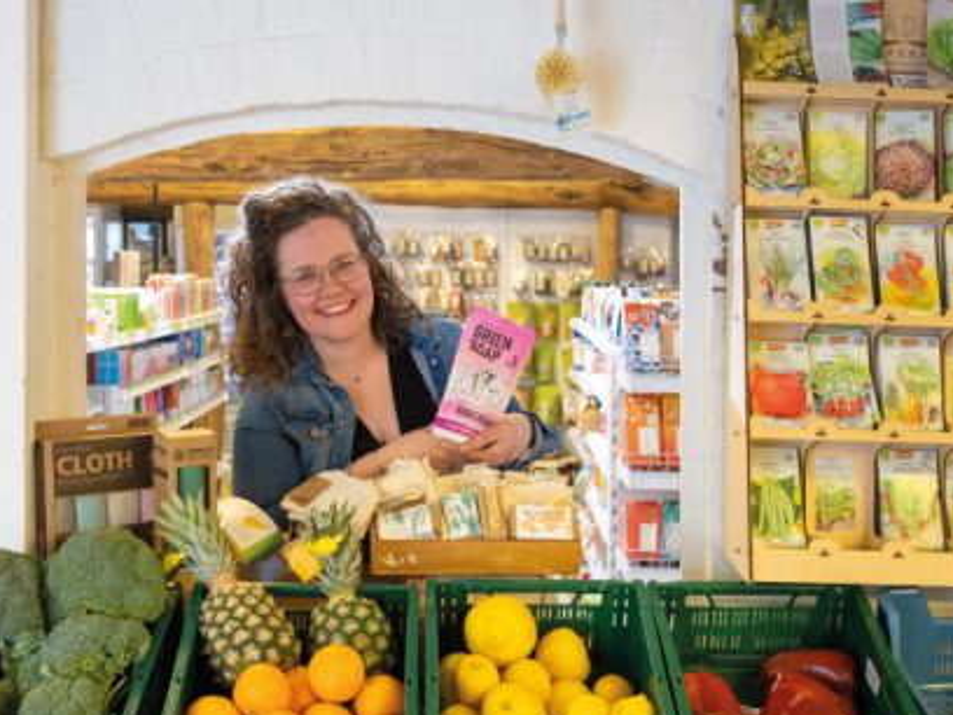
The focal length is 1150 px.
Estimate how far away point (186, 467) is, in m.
2.757
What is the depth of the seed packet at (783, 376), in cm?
271.3
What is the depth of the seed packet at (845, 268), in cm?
272.1
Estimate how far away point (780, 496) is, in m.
2.750
